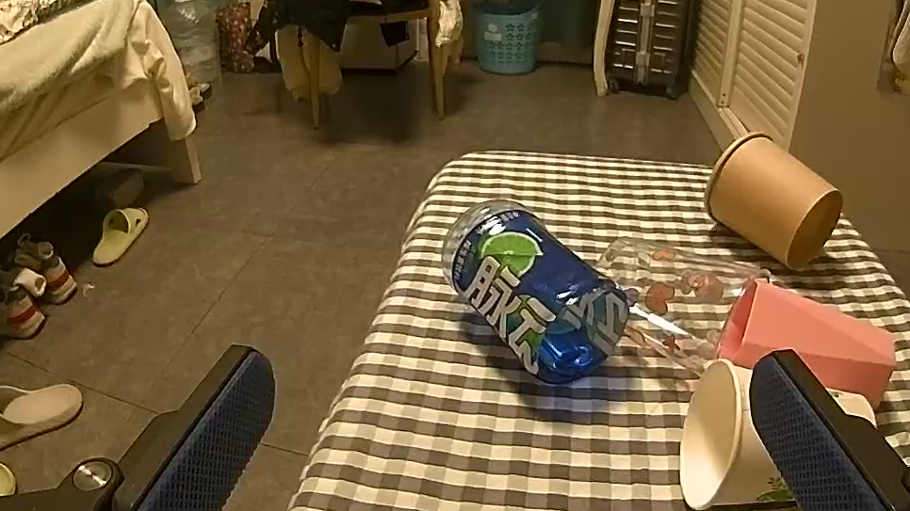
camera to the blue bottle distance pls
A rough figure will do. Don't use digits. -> twenty-nine centimetres
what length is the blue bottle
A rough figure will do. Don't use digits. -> twelve centimetres
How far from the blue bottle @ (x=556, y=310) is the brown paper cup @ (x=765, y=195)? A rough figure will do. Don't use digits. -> twenty-two centimetres
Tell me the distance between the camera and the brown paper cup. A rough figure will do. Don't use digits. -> forty-two centimetres
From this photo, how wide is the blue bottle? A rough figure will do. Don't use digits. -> six centimetres
